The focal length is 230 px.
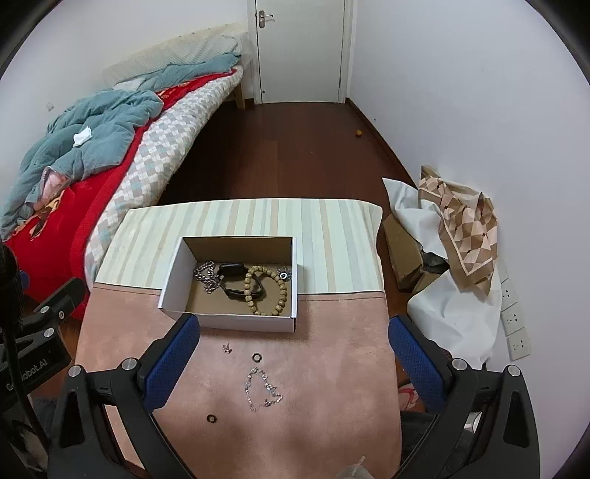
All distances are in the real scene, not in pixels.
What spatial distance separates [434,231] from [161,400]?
0.886m

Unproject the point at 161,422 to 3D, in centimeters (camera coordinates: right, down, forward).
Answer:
(-19.5, 25.4, 22.1)

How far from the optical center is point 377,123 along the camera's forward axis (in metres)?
1.443

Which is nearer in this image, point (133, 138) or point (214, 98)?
point (133, 138)

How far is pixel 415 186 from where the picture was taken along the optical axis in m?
1.099

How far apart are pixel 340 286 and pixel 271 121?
70.55 inches

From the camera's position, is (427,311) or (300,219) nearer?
(300,219)

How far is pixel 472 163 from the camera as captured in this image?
0.614 m

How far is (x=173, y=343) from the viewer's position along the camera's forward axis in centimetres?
7.7

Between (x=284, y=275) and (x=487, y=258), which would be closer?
(x=284, y=275)

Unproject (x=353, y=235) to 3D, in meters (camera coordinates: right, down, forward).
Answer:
(0.112, -0.027, 0.416)

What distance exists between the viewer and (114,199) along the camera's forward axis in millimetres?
448

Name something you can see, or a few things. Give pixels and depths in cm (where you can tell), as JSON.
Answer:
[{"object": "whole silver chain", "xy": [263, 385]}, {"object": "pink mat", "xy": [313, 369], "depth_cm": 28.3}, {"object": "small earring", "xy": [226, 348], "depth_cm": 29.7}, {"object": "white box", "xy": [229, 295], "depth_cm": 33.9}, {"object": "chunky chain", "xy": [207, 277]}]

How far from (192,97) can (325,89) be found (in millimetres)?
1532

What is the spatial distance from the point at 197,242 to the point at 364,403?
0.344 m

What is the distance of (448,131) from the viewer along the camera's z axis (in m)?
0.709

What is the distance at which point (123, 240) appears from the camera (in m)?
0.411

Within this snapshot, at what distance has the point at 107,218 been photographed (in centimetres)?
41.0
